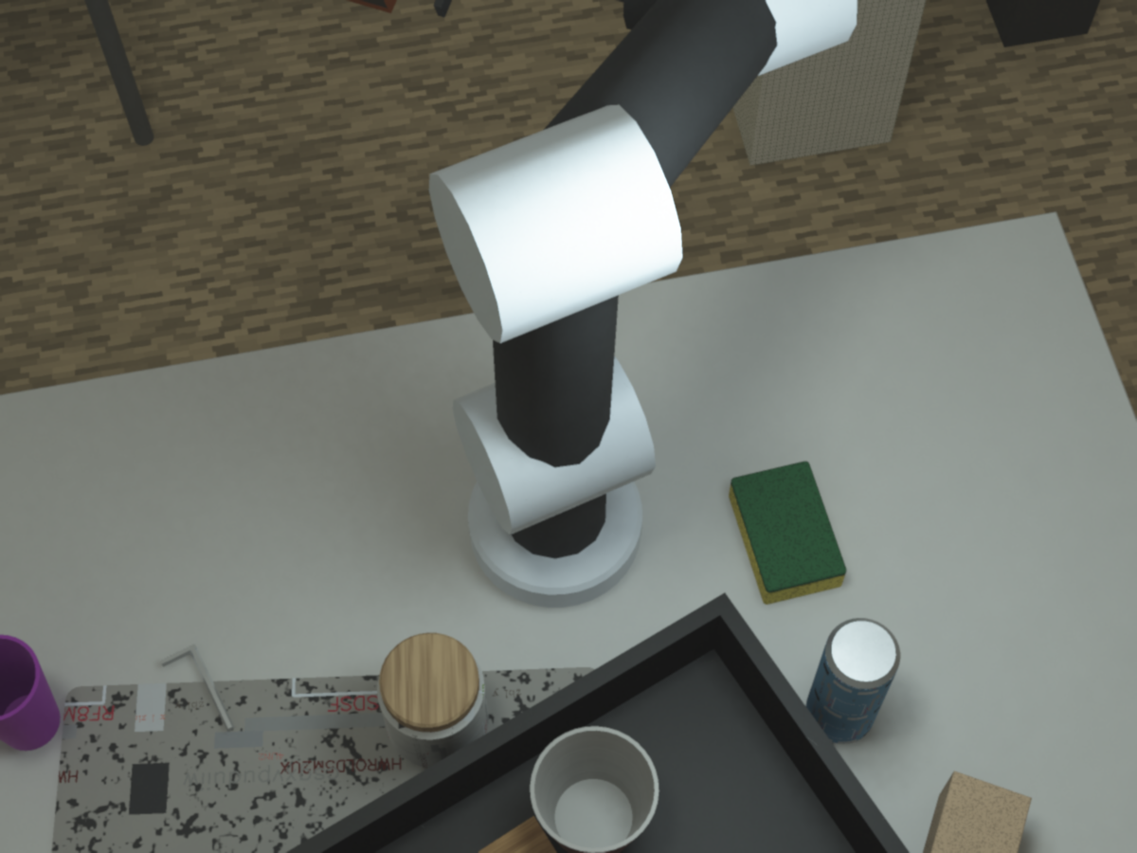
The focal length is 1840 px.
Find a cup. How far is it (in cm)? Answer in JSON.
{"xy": [594, 789], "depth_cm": 137.6}
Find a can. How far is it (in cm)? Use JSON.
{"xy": [853, 679], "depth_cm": 128.3}
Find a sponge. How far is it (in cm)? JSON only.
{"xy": [786, 533], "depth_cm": 144.7}
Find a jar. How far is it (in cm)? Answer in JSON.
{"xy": [432, 698], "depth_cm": 131.6}
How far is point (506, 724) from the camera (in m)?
1.329
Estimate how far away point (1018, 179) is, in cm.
257.1
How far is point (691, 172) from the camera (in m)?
2.579
